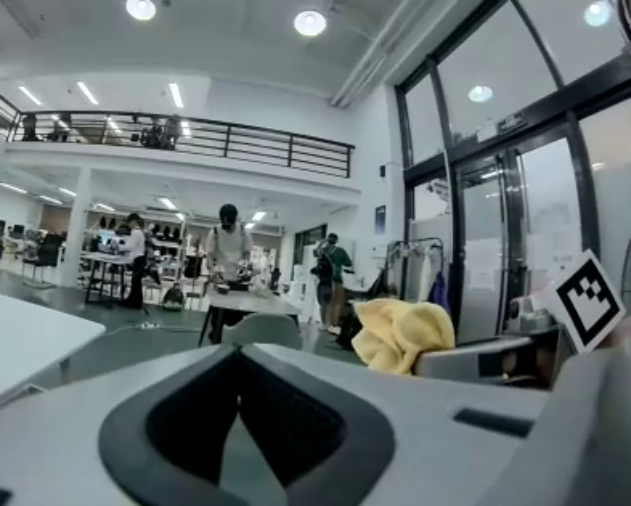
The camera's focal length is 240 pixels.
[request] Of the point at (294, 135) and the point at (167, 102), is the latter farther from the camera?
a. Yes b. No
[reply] a
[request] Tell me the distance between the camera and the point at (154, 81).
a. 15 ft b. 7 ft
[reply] a
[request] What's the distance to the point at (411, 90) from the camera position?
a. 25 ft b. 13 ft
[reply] b
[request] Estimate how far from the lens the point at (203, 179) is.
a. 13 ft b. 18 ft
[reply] a
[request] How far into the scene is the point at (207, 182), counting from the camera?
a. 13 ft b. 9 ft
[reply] a
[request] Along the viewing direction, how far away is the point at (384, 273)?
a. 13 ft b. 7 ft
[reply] a
